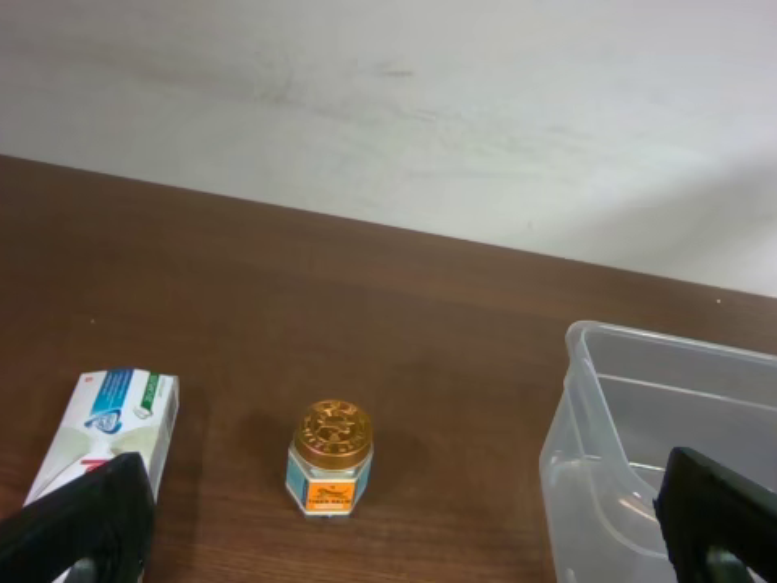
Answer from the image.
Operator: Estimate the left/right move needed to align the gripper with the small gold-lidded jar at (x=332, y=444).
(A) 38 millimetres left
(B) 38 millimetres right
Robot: A
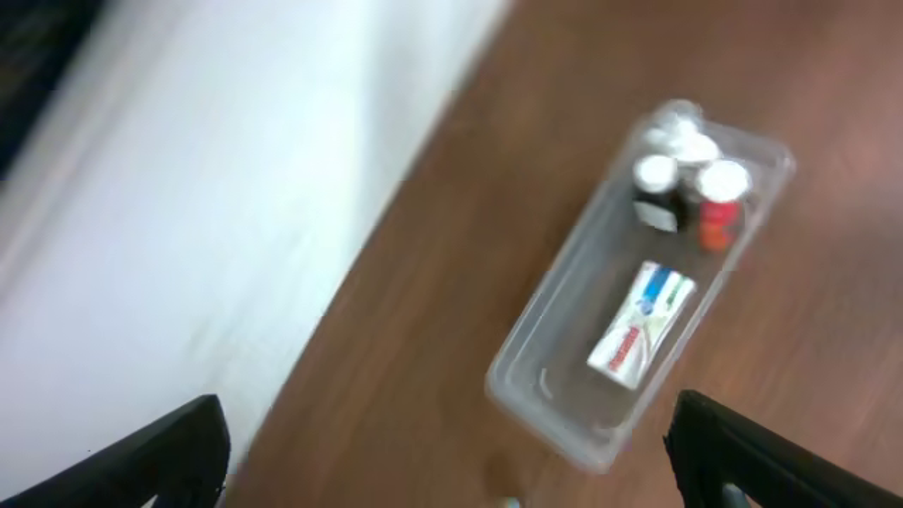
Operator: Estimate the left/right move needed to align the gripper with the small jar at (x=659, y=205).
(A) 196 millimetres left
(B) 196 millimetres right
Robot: B
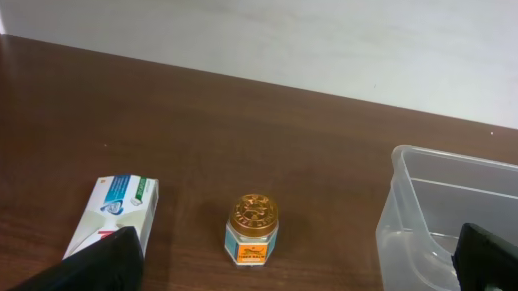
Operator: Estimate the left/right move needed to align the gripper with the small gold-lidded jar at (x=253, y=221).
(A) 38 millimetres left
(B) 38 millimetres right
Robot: A
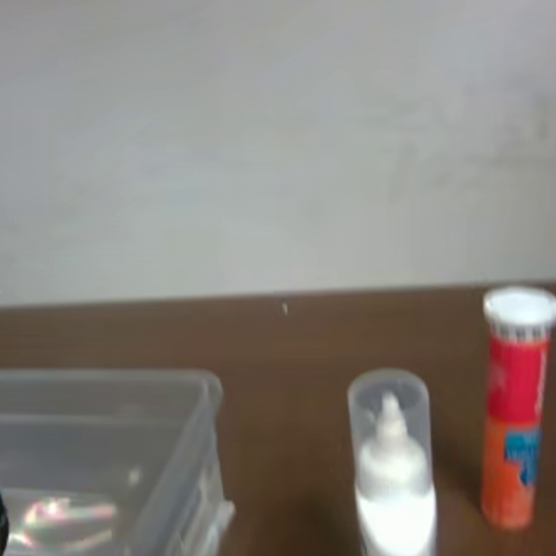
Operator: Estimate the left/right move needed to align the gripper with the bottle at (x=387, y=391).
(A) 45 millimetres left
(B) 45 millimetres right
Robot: B
